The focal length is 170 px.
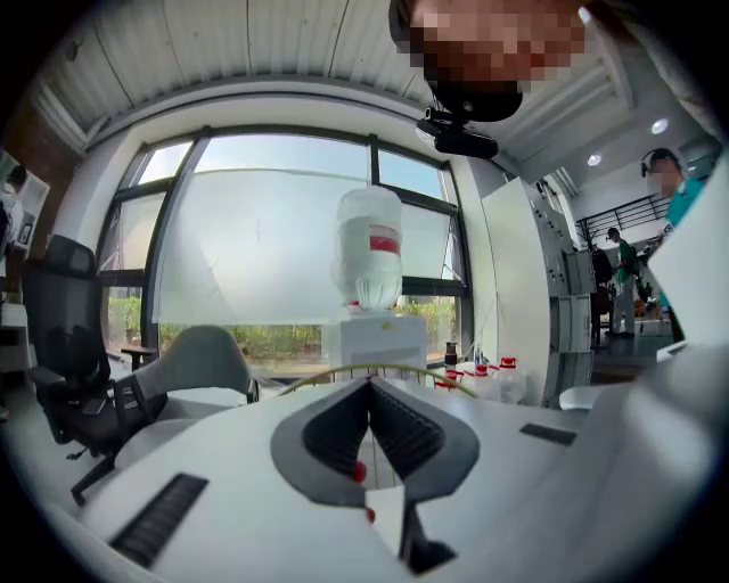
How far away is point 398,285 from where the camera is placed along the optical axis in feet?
1.946

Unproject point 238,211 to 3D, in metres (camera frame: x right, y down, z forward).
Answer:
(-0.894, -0.575, 0.978)

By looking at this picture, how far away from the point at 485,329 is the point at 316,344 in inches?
51.42

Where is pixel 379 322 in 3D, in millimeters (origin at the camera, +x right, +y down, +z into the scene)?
(40, 85, 480)

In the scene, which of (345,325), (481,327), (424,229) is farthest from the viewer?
(424,229)

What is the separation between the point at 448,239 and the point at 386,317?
138.3 cm

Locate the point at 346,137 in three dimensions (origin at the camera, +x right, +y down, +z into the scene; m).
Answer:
(-0.176, -1.444, 1.262)

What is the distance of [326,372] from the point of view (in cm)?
32.4

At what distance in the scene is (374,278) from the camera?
539 millimetres

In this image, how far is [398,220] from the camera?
1.973ft

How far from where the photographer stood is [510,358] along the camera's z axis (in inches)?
38.39

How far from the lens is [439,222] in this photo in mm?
1484

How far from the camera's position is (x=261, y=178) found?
1.040 metres

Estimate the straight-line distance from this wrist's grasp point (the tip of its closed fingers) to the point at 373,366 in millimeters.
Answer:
271

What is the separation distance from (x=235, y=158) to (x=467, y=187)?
6.780 feet

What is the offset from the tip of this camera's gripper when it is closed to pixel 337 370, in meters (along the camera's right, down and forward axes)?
(-0.066, 0.108, 0.225)

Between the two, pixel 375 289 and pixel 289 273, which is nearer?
pixel 375 289

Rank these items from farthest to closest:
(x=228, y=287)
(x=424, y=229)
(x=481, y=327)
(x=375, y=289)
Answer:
(x=424, y=229), (x=481, y=327), (x=228, y=287), (x=375, y=289)

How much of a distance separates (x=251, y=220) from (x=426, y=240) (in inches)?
54.54

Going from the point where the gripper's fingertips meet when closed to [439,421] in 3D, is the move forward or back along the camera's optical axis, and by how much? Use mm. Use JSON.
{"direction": "back", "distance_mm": 52}

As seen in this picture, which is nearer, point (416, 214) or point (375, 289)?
point (375, 289)

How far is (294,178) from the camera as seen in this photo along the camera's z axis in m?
1.114

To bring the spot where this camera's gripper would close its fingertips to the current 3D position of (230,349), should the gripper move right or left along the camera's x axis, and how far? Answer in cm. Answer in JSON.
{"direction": "left", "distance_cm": 53.7}

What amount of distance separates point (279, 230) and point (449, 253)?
145.5 centimetres

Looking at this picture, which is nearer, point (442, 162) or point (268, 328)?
point (268, 328)

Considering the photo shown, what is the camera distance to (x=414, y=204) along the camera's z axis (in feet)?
4.506

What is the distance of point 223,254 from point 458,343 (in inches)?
78.69
